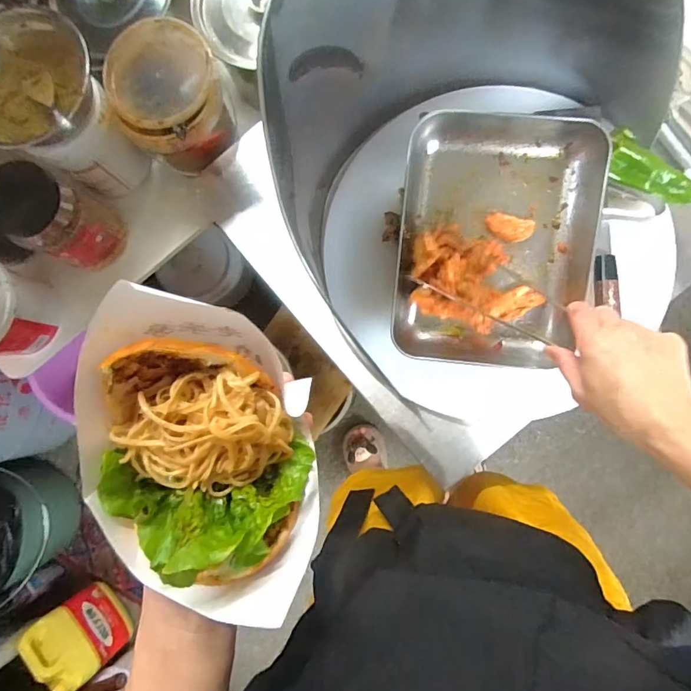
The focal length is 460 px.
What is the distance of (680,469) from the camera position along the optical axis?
1.055ft

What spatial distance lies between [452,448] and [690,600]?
1.132 meters

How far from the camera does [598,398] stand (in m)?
0.361

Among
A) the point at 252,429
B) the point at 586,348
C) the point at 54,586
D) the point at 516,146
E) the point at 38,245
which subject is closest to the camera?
the point at 252,429

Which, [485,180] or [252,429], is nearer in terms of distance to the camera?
[252,429]

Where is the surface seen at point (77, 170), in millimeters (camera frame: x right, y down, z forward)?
(-328, -215, 562)

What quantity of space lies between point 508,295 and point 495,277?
26 mm

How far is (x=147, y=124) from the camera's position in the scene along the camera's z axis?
52.7 centimetres

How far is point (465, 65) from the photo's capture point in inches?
20.46

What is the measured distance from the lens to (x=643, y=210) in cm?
51.6

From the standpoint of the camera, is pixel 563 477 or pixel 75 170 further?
pixel 563 477

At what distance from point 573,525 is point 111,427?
564mm

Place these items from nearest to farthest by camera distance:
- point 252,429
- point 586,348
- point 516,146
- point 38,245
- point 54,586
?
point 252,429 → point 586,348 → point 516,146 → point 38,245 → point 54,586

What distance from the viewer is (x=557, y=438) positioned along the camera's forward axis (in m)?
1.301

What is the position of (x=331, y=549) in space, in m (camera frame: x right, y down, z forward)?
(-0.013, 0.199, 0.449)

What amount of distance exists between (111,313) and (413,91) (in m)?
0.475

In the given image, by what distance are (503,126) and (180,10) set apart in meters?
0.420

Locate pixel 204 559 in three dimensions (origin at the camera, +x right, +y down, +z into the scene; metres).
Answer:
(-0.062, 0.095, 0.205)

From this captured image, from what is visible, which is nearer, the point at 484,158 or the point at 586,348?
the point at 586,348

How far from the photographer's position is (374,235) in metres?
0.559

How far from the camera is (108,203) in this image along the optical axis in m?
0.640

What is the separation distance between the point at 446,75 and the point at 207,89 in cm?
27.7

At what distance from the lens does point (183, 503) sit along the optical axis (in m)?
0.233
